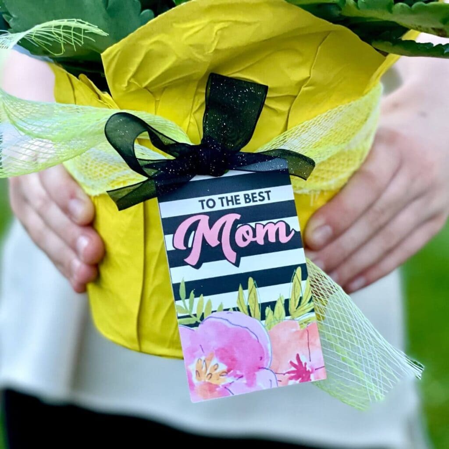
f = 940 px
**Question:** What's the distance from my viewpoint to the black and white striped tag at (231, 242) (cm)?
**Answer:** It's about 40.2 cm away.

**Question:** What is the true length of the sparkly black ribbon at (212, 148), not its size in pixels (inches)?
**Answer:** Roughly 3.4 in at its longest.

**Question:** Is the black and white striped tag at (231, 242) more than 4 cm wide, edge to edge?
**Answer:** Yep.

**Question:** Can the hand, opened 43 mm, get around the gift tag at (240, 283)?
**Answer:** Nope.

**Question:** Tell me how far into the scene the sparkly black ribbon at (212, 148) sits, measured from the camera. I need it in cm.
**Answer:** Maybe 40.0 cm.

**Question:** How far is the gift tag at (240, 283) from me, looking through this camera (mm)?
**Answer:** Somewhere near 403 mm.

